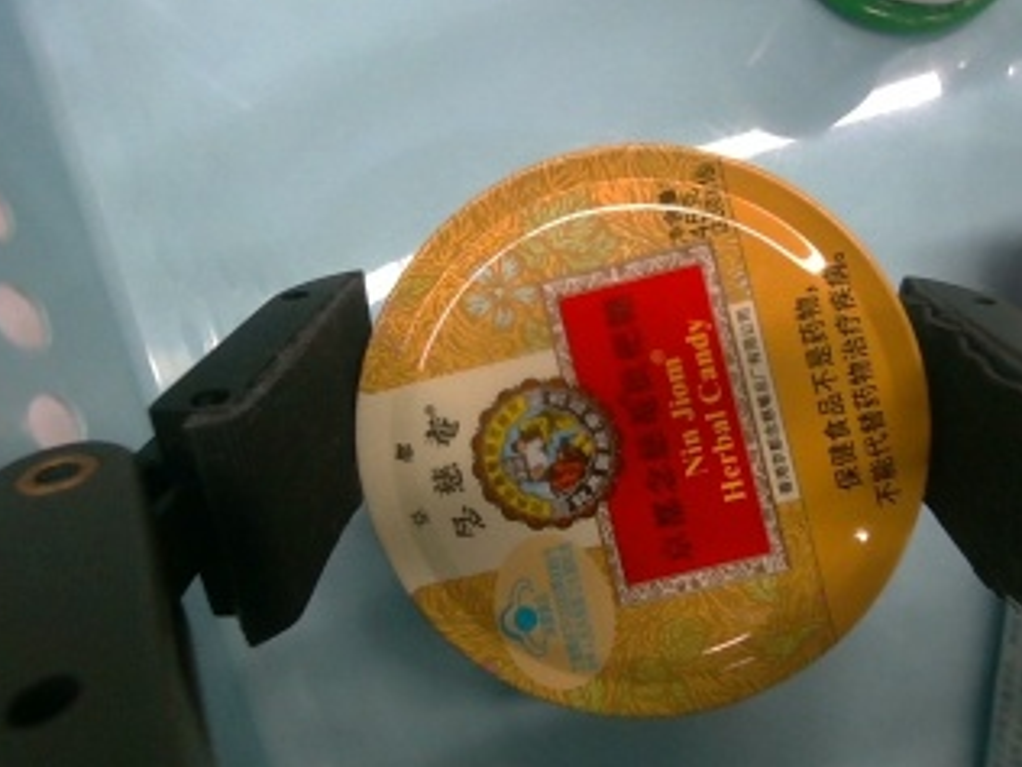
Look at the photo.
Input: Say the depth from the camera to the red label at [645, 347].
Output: About 7.4 cm
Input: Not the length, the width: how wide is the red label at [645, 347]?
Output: About 1.3 cm
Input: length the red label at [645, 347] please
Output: About 3.1 cm
